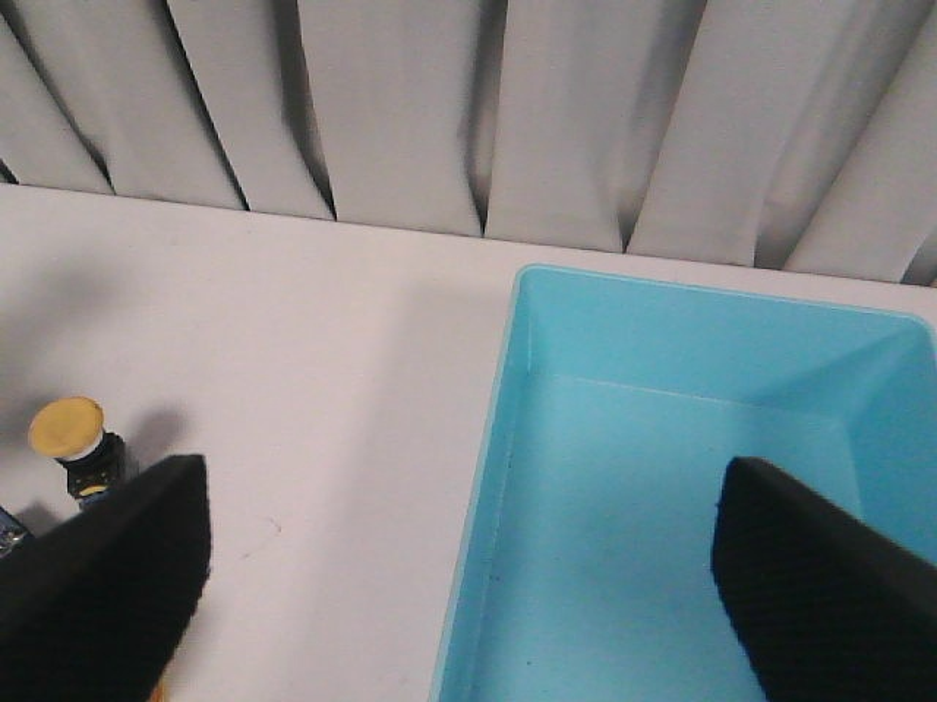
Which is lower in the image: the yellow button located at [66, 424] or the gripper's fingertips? the gripper's fingertips
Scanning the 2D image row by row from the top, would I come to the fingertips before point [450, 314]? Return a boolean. false
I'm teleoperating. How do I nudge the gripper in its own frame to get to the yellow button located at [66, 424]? left 21.7 cm / down 11.2 cm / forward 25.4 cm
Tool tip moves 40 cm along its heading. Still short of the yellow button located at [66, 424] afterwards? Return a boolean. false
